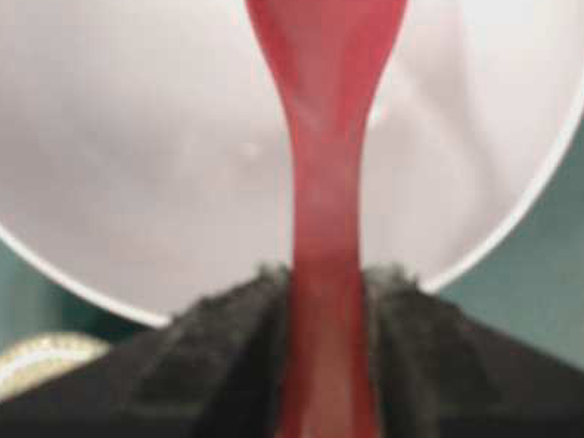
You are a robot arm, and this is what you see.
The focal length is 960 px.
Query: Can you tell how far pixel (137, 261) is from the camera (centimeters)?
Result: 23.9 centimeters
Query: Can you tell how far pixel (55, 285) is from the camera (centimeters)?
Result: 30.9 centimeters
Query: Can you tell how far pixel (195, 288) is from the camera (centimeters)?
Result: 23.6 centimeters
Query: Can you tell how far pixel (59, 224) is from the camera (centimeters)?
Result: 23.6 centimeters
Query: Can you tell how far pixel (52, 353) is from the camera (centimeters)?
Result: 28.8 centimeters
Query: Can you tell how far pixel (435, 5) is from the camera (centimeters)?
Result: 24.3 centimeters
